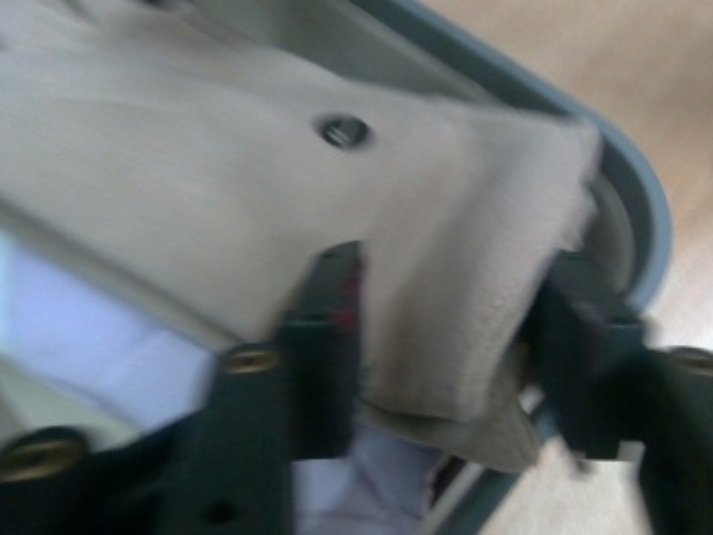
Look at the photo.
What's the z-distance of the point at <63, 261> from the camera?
Roughly 10.9 cm.
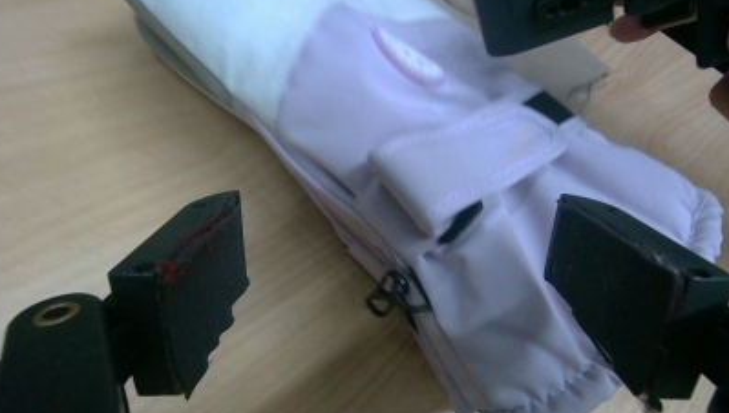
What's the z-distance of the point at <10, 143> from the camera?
Roughly 15.9 cm.
